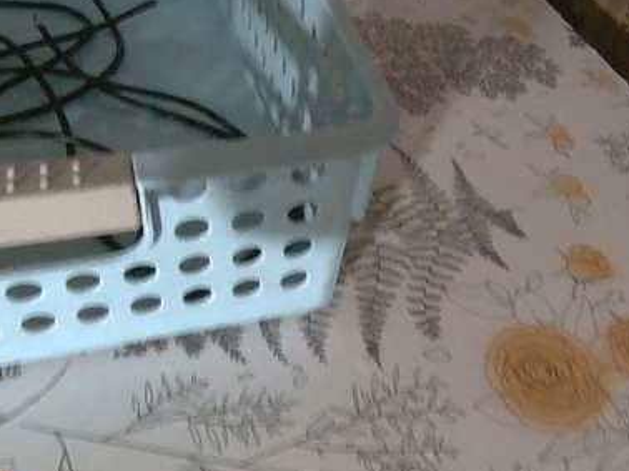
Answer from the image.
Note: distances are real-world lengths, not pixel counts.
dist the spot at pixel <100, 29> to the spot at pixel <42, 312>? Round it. 17 centimetres
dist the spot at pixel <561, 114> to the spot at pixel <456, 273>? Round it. 12 centimetres
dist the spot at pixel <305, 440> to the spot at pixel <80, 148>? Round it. 15 centimetres
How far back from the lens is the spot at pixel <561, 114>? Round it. 31 centimetres
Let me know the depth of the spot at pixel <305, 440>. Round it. 19 centimetres
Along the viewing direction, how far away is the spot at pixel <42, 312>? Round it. 18 centimetres
